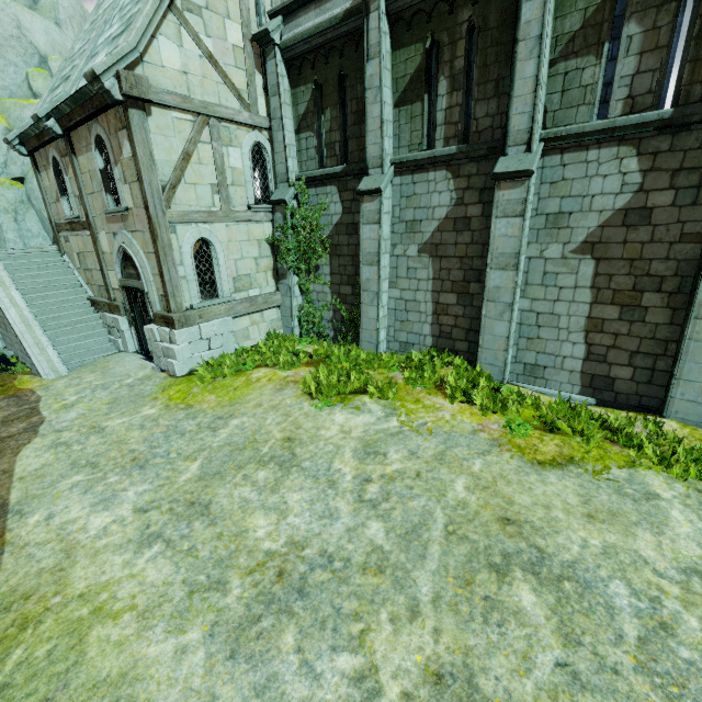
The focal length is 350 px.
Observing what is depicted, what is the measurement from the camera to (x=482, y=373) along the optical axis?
8.37 m

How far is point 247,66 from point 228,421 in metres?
10.6

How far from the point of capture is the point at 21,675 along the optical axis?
354cm

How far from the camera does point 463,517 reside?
477 cm

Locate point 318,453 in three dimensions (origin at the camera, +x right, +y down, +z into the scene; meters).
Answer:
(-0.61, 1.93, 6.62)

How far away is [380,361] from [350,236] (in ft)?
14.0

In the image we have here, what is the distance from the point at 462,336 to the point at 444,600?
6.88 m

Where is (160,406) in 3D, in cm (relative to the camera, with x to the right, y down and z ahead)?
(-484, 141, 893)

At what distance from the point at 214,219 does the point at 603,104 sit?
1131cm

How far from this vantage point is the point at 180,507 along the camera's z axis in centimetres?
561

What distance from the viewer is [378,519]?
5.01 metres

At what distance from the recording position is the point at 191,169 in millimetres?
9859

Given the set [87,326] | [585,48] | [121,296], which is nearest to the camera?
[585,48]

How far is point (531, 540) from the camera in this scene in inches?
170

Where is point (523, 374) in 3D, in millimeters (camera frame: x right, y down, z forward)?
(4349, 594, 8836)

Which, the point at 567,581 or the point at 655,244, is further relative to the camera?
the point at 655,244

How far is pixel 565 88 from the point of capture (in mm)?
7176

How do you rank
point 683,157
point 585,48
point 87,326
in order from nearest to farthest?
point 683,157
point 585,48
point 87,326

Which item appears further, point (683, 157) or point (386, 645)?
point (683, 157)

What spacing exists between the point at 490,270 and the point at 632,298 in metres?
2.84

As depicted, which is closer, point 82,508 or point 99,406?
point 82,508

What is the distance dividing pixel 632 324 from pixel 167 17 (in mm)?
13133

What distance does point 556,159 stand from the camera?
297 inches
